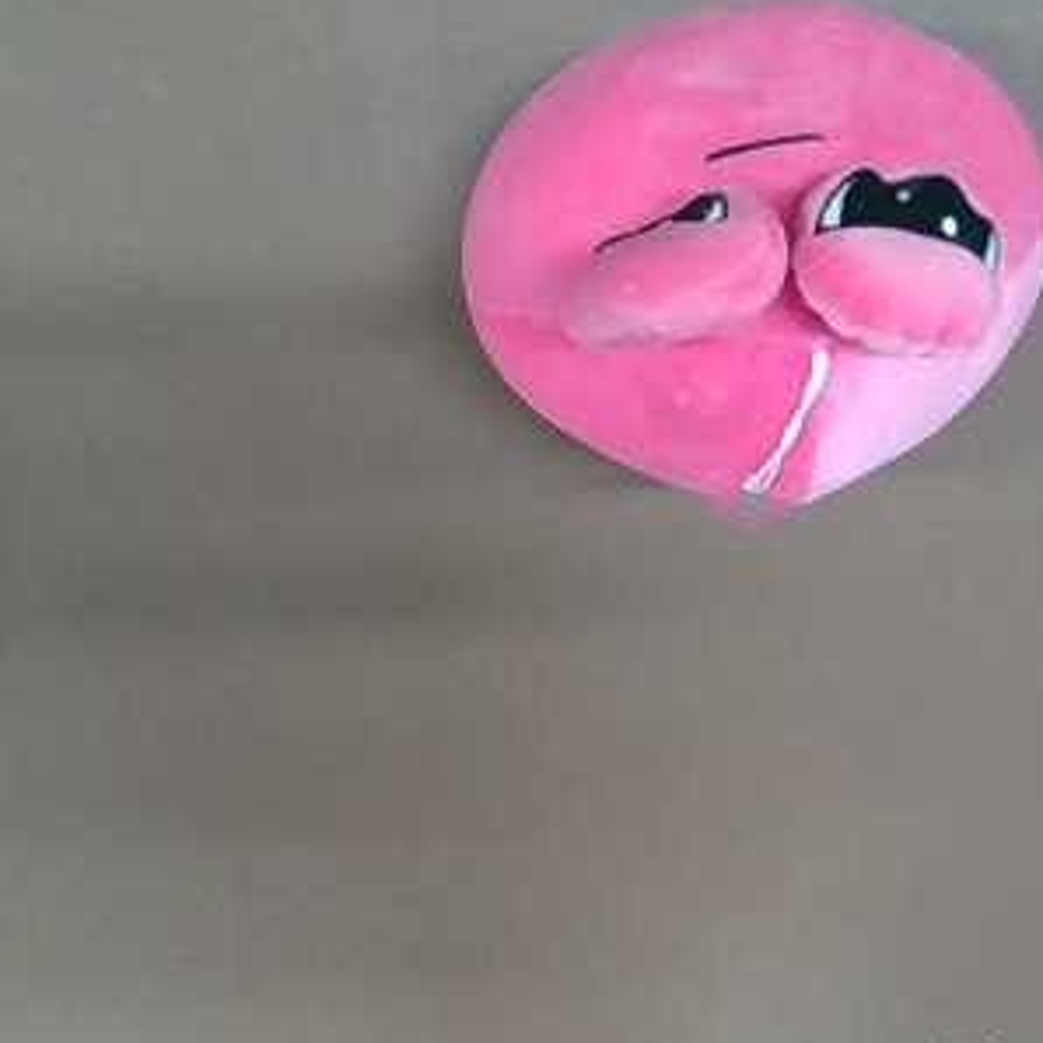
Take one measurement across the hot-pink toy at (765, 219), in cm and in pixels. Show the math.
Real size ≈ 15.8 cm
Endpoints: (640, 471), (870, 11)
Size in the image = √((870 − 640)² + (471 − 11)²) = 514 px
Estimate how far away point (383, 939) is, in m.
0.615
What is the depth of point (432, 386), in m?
0.530
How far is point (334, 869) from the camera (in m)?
0.603
